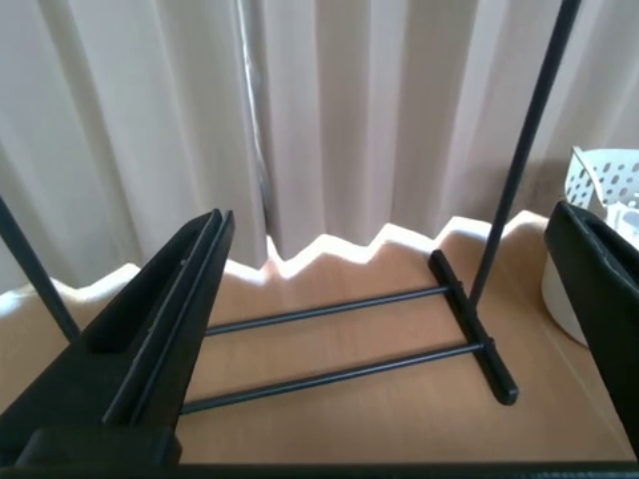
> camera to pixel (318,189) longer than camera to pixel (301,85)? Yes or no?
Yes.
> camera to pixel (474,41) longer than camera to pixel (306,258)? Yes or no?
No.
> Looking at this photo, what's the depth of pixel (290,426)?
822 mm.
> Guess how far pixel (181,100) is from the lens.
813 mm.
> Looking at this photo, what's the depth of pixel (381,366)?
891 mm.
